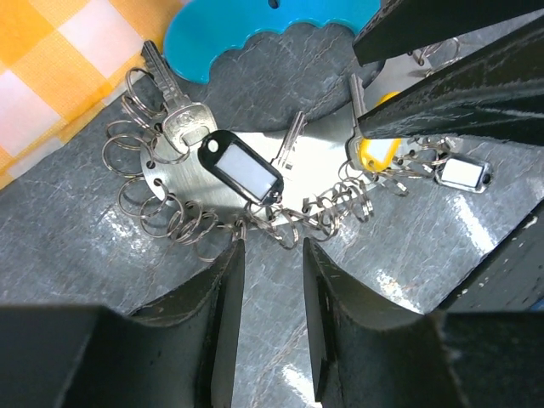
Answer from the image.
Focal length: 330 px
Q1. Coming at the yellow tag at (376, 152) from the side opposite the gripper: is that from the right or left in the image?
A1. right

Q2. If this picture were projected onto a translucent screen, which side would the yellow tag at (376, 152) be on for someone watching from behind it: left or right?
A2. left

